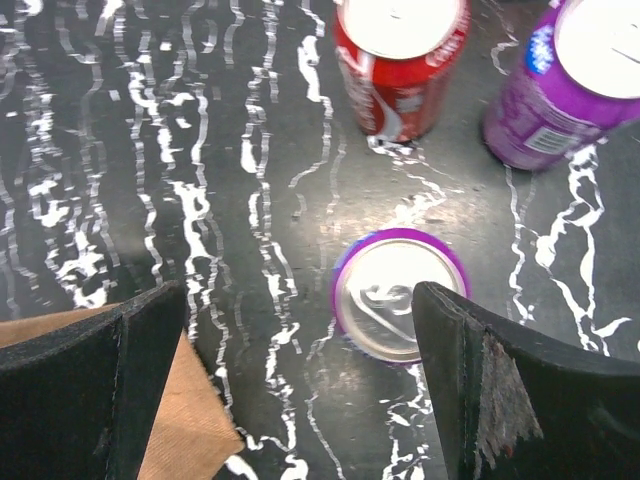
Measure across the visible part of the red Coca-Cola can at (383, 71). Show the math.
Actual span ≈ 5.5 cm
Opposite edges: (341, 71), (451, 71)
Span in pixels = 451 - 341 = 110 px
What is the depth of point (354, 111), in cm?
26.5
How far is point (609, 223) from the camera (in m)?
0.260
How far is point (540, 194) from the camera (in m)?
0.268
